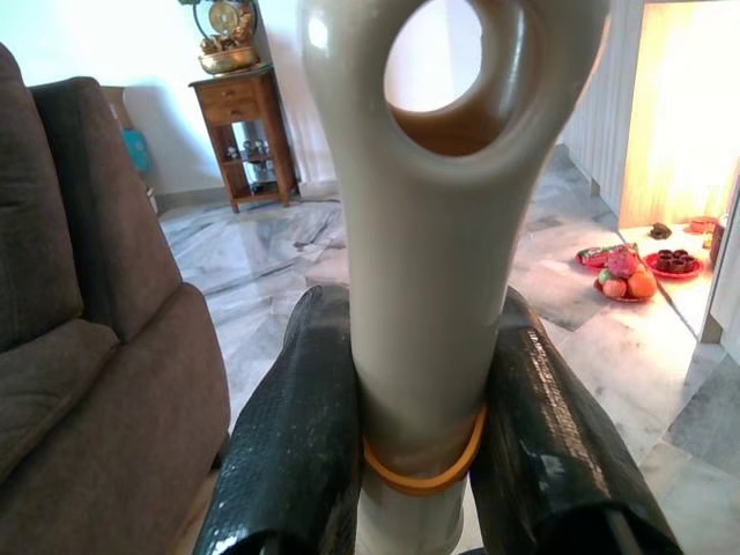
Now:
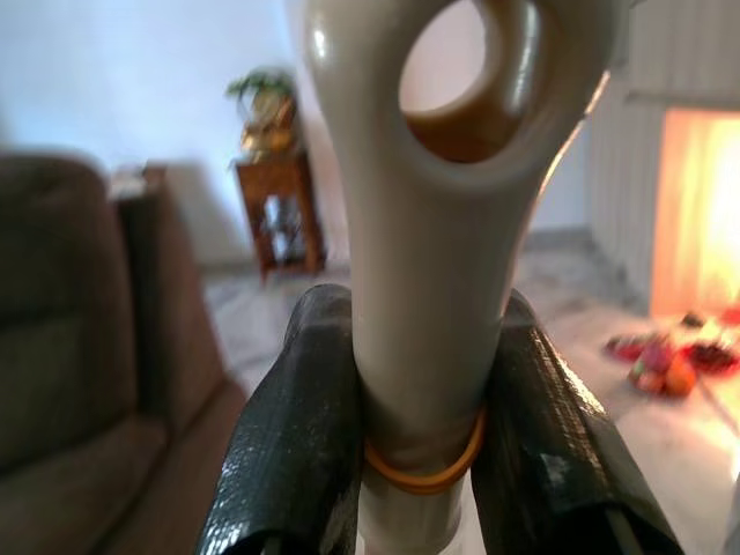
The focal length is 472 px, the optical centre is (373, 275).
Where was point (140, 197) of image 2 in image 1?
[57, 84]
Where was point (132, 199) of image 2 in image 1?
[47, 87]
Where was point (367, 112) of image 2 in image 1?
moved
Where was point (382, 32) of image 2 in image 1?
moved
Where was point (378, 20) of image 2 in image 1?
moved
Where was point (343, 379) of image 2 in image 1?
on the gripper
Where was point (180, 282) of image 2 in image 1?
[118, 181]
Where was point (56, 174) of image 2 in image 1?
out of view
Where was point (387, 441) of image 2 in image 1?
on the gripper
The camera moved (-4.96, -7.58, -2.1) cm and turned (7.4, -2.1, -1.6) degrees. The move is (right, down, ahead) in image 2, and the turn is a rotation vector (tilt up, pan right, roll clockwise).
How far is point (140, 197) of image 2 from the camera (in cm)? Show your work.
Same point in image 1: (57, 84)
Lens distortion: small
Corrected for the turn = (57, 84) rotated by (-7.4, 2.1, 1.6) degrees = (98, 147)
Parallax in y = 147 - 197 = -50 px
Pixels from centre = 147 - 275 = -128 px
Depth = (focal length × move down - pixels from centre × move ahead) / parallax = (472 × (-7.58) - (-128) × (-2.1)) / (-50) = (-3577.76 - 268.8) / (-50) = -3846.56 / (-50) = 76.9 cm
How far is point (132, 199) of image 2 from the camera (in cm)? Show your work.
Same point in image 1: (47, 87)
Lens distortion: small
Corrected for the turn = (47, 87) rotated by (-7.4, 2.1, 1.6) degrees = (89, 150)
Parallax in y = 150 - 199 = -49 px
Pixels from centre = 150 - 275 = -125 px
Depth = (focal length × move down - pixels from centre × move ahead) / parallax = (472 × (-7.58) - (-125) × (-2.1)) / (-49) = (-3577.76 - 262.5) / (-49) = -3840.26 / (-49) = 78.4 cm
